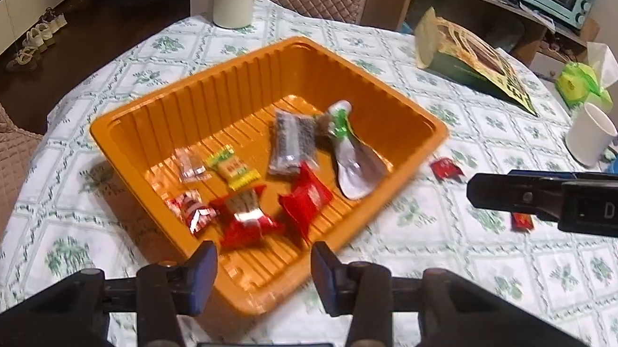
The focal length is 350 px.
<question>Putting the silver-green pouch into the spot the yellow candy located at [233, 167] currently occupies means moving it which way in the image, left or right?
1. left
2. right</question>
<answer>1</answer>
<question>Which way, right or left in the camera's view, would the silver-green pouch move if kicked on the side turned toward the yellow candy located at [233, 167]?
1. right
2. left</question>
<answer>1</answer>
